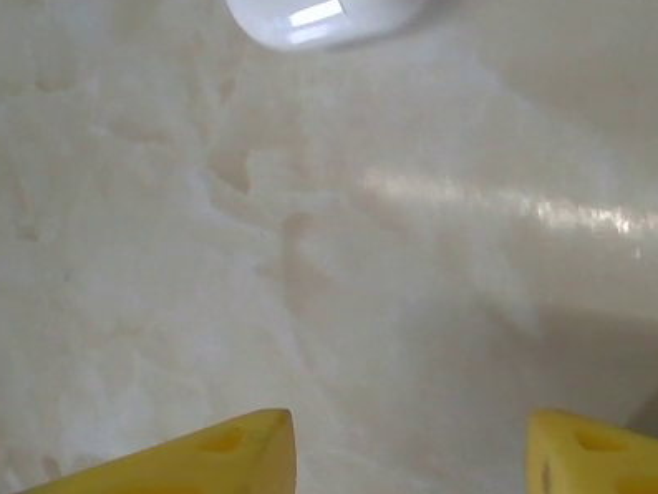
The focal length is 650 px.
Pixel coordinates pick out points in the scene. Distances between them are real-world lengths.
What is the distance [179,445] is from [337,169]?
6.5cm

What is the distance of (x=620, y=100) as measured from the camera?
9.6 cm

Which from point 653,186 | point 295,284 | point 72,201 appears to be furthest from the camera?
point 72,201

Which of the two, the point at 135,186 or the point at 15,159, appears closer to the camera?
the point at 135,186

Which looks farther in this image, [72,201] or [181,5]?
[72,201]

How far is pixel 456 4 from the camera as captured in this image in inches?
4.36

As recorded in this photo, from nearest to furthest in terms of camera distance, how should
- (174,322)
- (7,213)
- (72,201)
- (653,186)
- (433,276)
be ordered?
(653,186), (433,276), (174,322), (72,201), (7,213)

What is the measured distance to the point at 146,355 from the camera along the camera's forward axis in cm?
17.4

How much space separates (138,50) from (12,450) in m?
0.135

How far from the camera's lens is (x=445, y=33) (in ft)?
0.370

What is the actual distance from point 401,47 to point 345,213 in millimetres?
34

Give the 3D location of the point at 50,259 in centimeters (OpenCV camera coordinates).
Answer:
(-7.9, 0.3, 19.7)

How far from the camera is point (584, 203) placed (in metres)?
0.101

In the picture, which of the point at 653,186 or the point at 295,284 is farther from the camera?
the point at 295,284

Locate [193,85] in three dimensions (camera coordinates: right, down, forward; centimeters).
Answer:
(-3.1, -3.8, 15.4)

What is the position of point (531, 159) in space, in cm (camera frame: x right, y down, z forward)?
(3.4, -1.5, 10.6)

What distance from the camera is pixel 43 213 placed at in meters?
0.197

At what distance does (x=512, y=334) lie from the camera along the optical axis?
112 millimetres

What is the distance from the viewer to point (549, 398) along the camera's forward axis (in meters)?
0.109

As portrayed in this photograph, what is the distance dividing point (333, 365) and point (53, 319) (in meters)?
0.101

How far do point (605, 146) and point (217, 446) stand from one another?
7.1 cm

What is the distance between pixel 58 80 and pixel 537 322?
147 mm

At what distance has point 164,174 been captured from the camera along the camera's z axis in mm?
163
